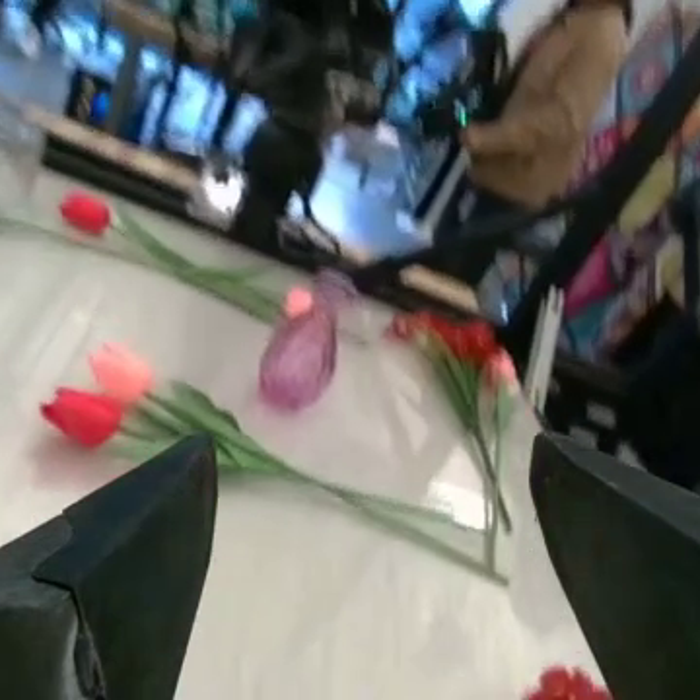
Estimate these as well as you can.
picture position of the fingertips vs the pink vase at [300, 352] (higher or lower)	lower
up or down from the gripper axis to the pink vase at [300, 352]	down
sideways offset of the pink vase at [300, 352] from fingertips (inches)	left: 1.0
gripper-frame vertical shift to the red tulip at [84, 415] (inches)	down: 4.1
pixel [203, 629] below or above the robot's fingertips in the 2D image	below
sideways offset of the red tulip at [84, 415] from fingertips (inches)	left: 5.8
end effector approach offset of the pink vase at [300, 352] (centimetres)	36.9
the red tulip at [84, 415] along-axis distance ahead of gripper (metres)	0.239
